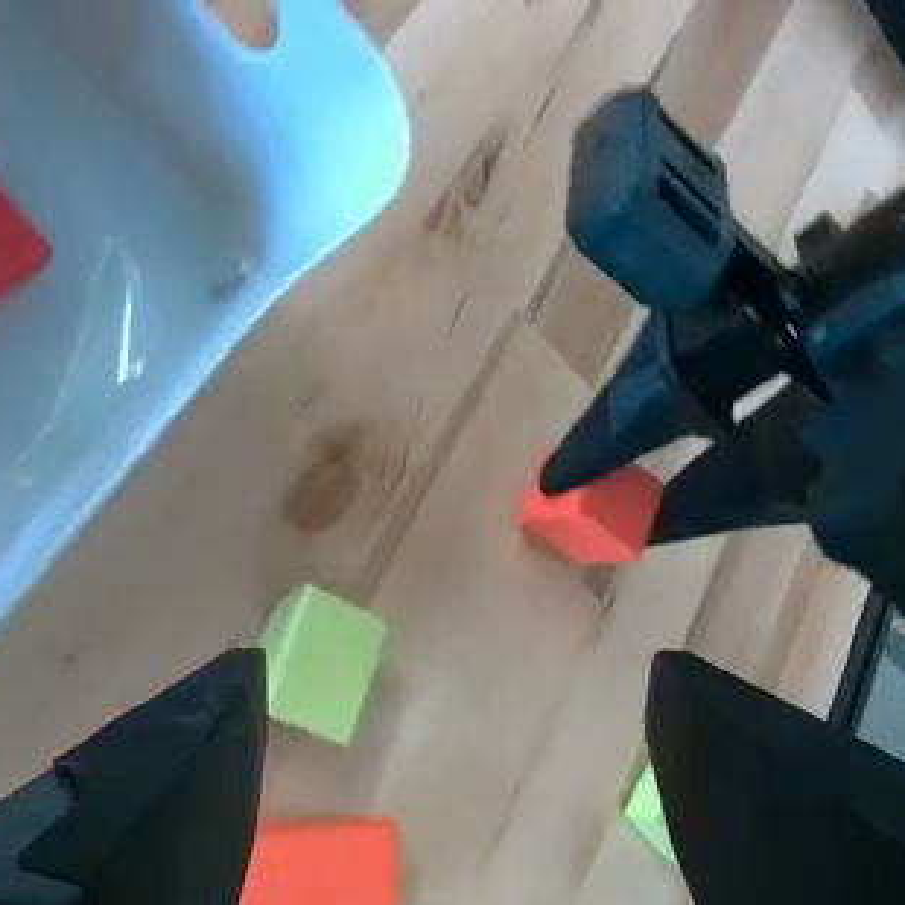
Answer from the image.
The real width of the yellow-green cube at <319, 664> is roughly 3.3 centimeters.
The orange-red bar at <316, 880> appears at a camera distance of 25.1 centimeters.
